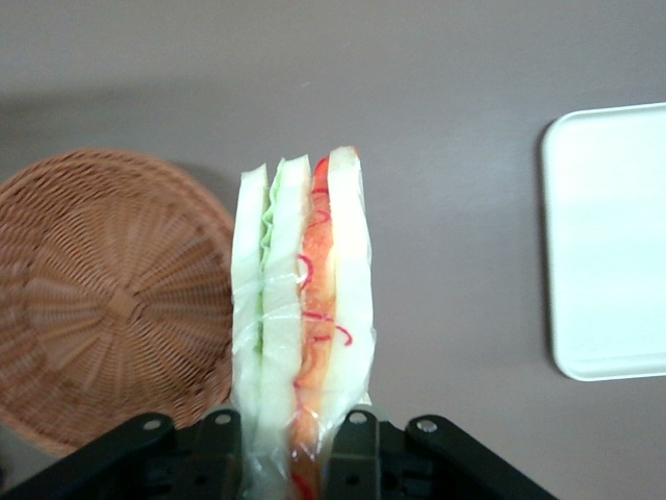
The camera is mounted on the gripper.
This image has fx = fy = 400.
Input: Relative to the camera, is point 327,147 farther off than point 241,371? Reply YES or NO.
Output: YES.
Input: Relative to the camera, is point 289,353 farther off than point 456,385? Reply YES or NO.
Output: NO.
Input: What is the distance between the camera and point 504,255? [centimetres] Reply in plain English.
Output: Estimated at 40.5 cm.
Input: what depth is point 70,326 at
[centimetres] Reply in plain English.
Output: Around 40.9 cm.
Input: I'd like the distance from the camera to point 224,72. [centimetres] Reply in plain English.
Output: I'd say 39.9 cm.
